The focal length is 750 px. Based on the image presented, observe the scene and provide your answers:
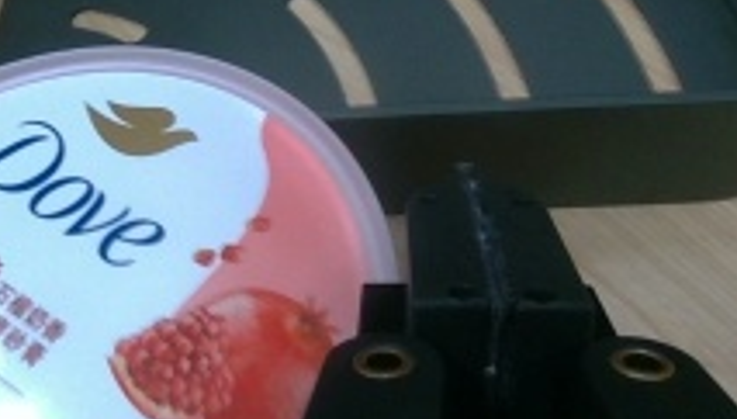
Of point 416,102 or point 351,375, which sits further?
point 416,102

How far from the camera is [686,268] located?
0.568 ft

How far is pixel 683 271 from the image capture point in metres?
0.173

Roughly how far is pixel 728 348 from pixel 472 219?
95 millimetres

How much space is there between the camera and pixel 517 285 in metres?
0.083

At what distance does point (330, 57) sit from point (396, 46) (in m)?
0.019

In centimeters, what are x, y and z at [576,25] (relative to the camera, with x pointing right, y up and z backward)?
(5.9, 5.2, -21.1)

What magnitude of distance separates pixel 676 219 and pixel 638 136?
3.2cm

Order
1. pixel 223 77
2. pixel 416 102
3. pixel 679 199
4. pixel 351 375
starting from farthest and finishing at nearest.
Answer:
pixel 416 102 → pixel 679 199 → pixel 223 77 → pixel 351 375

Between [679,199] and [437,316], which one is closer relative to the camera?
[437,316]

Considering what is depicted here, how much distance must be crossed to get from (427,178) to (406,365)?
10.1cm

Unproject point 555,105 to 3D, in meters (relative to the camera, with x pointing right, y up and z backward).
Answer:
(0.038, 0.021, -0.151)

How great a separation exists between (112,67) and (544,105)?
82mm

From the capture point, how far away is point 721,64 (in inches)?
7.80

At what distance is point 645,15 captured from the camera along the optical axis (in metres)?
0.210

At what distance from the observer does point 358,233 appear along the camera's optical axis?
114 mm

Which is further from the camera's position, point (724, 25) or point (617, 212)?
point (724, 25)

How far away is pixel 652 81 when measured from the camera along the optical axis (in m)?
0.199

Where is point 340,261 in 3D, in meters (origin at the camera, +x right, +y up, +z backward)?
(-0.004, -0.008, -0.111)

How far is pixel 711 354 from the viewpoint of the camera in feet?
0.533

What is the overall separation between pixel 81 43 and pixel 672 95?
0.538 ft

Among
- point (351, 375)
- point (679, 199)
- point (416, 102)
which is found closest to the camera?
point (351, 375)

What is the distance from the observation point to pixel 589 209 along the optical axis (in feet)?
0.601
